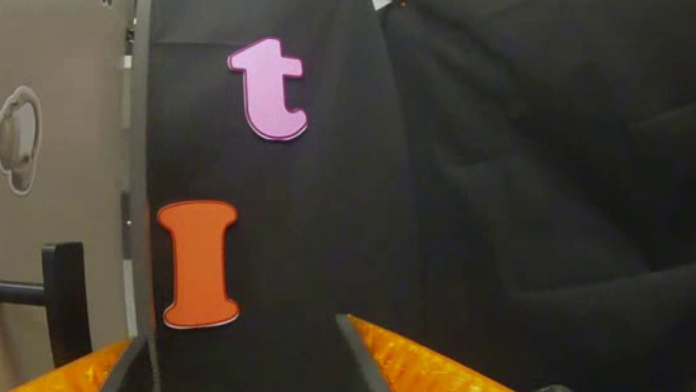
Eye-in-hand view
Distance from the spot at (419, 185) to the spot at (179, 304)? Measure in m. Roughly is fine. About 0.73 m, straight-line.
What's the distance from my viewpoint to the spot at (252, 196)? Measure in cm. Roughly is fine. Roughly 93 cm from the viewpoint.
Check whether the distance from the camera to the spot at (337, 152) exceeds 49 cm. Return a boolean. True
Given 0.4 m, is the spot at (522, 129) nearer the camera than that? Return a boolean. False
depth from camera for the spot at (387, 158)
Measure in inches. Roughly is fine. 44 in.
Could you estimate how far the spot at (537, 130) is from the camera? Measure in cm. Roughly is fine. It's about 88 cm away.
